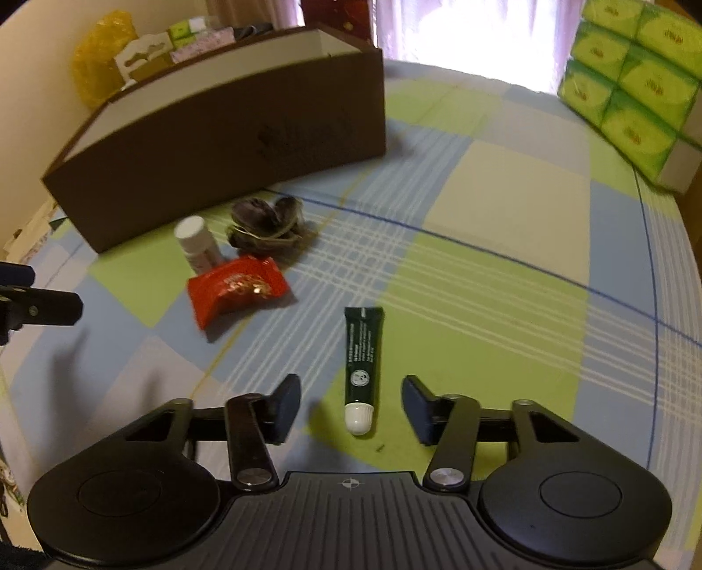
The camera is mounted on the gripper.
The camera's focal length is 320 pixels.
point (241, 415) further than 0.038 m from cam yes
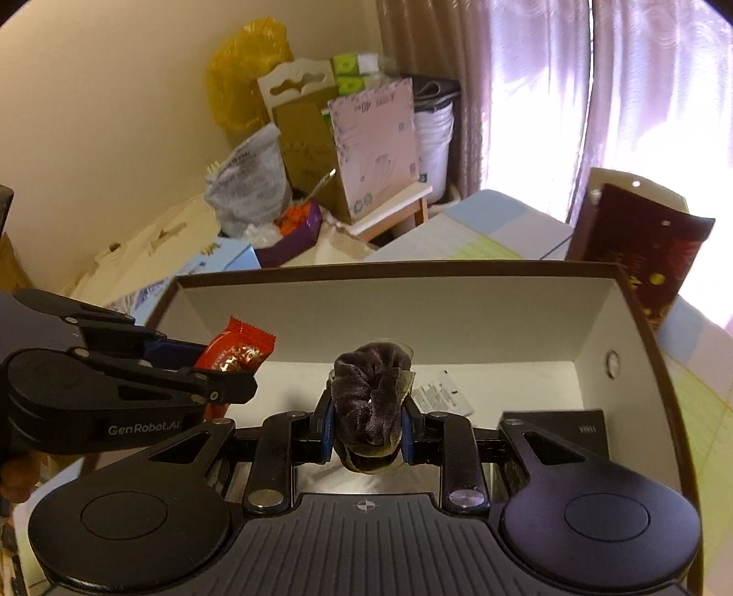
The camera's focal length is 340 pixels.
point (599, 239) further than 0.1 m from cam yes
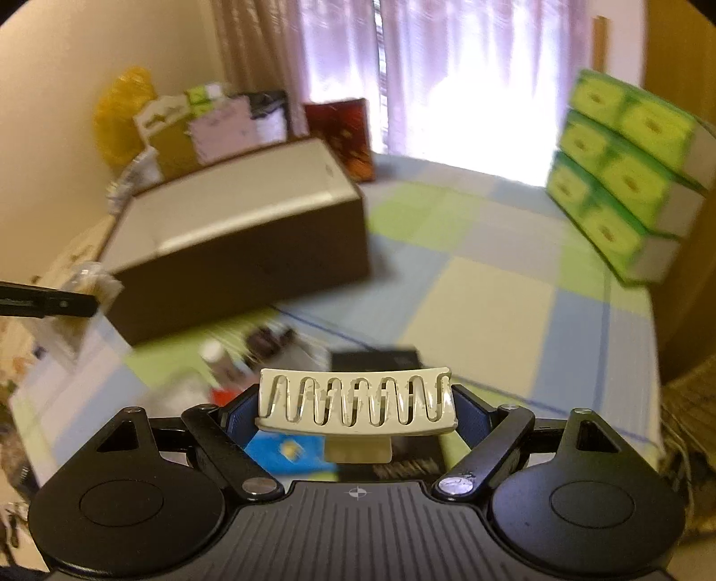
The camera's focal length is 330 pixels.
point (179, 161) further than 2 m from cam no
